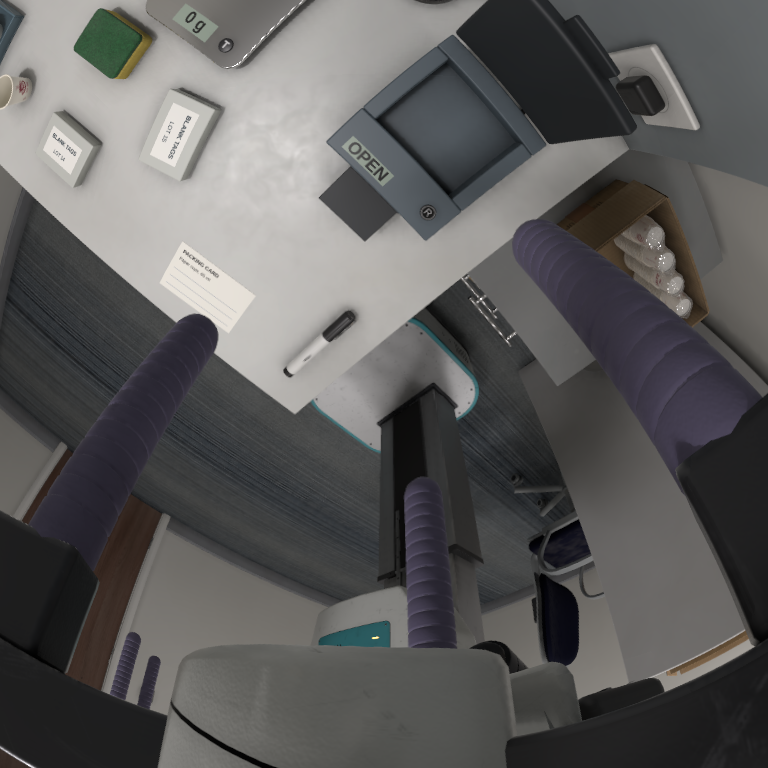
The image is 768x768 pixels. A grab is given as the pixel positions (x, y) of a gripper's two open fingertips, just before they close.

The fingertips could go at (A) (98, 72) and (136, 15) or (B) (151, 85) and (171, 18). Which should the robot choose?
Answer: A

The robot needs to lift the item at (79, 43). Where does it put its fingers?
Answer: [[99, 73], [133, 12]]

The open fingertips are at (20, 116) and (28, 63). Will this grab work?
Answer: Yes

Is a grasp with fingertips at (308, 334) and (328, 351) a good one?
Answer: Yes

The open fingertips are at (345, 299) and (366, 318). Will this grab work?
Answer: No

